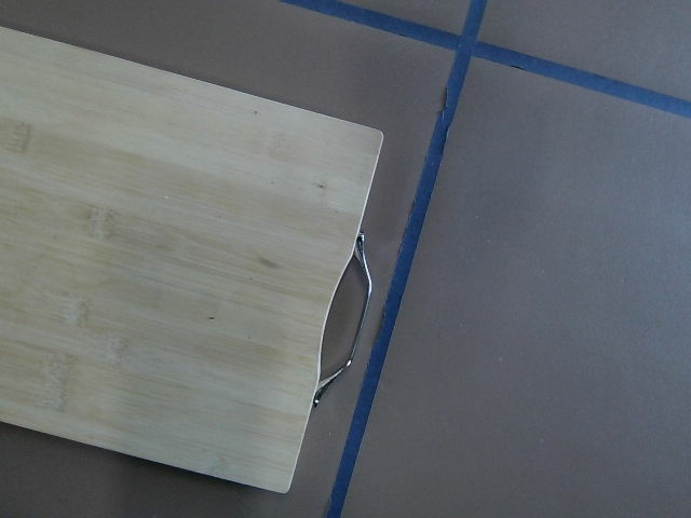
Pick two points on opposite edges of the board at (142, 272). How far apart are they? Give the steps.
Physical span ~ 24.1 cm
Opposite edges: (96, 446), (193, 80)
Apparent span = sqrt((193 - 96)**2 + (446 - 80)**2) = 379 px
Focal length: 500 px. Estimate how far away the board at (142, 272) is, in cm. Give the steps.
Distance from the camera = focal length * physical span / apparent span = 500 * 24.1 / 379 = 31.8 cm
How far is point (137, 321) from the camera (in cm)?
31.5
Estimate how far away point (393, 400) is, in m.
0.33
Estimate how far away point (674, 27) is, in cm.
32.7
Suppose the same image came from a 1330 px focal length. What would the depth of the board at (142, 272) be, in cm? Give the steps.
Distance from the camera = focal length * physical span / apparent span = 1330 * 24.1 / 379 = 84.6 cm
